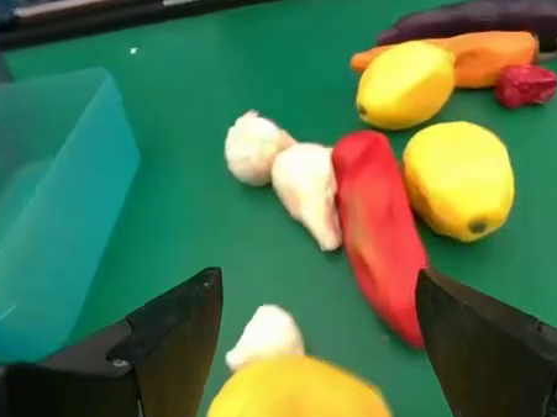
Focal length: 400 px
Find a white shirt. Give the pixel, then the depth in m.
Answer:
not in view
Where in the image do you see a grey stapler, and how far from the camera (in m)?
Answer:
not in this picture
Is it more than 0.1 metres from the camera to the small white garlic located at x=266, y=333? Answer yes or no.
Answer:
yes
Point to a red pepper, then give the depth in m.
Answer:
x=378, y=235, 0.182 metres
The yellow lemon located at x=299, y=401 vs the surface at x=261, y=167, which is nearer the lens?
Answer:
yellow lemon located at x=299, y=401
